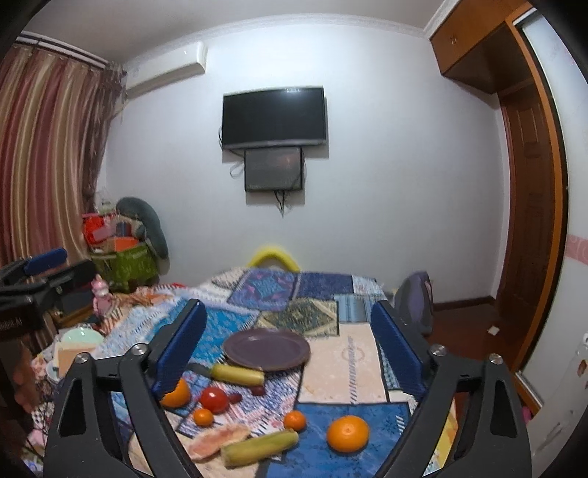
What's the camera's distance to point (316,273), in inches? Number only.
34.8
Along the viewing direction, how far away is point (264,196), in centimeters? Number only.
156.5
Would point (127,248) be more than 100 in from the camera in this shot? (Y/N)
N
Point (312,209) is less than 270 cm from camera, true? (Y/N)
Y
